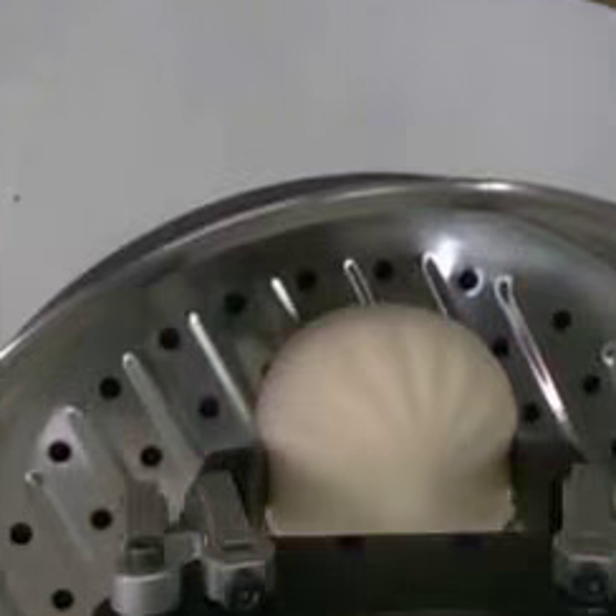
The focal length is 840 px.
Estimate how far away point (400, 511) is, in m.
0.22
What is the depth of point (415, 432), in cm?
22.9
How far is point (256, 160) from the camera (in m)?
0.40
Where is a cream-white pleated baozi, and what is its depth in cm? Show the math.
Location: (385, 417)
Edges: (256, 421), (516, 415)
Apparent size = sqrt((516 - 256)^2 + (421 - 415)^2) = 260 px
Actual size ≈ 7.4 cm
Depth = focal length * actual size / apparent size = 840 * 7.4 / 260 = 23.9 cm
